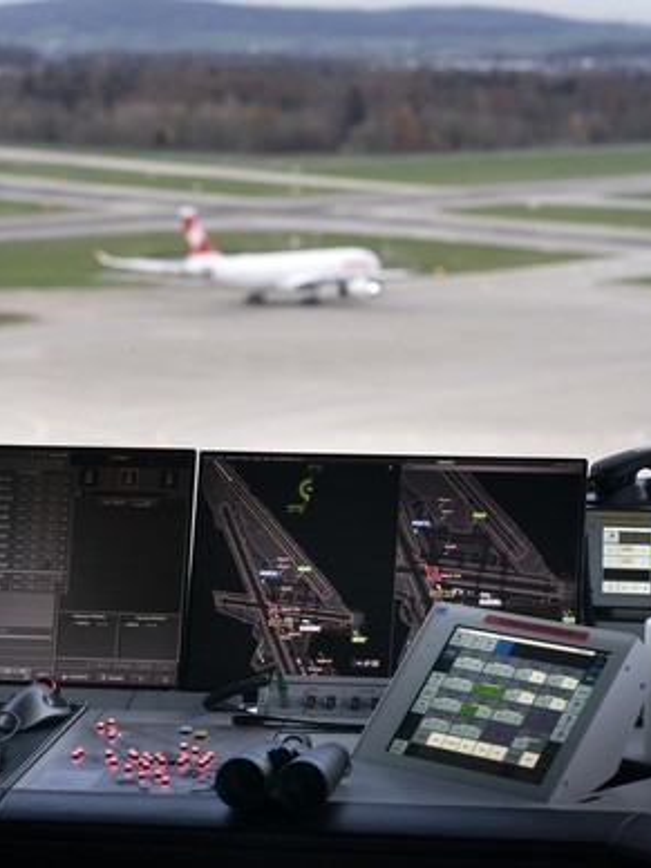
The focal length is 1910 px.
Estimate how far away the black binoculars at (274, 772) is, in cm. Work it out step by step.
Endpoints: (214, 772), (349, 772)
Physical size ≈ 15.6 cm
Size in pixels = 349 - 214 = 135 px
Depth = focal length × physical size / size in pixels = 1910 × 15.6 / 135 = 220.7 cm
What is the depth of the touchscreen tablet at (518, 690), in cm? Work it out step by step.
Endpoints: (393, 674), (635, 727)
Physical size ≈ 30.7 cm
Size in pixels = √((635 - 393)² + (727 - 674)²) = 248 px
Depth = focal length × physical size / size in pixels = 1910 × 30.7 / 248 = 236.4 cm
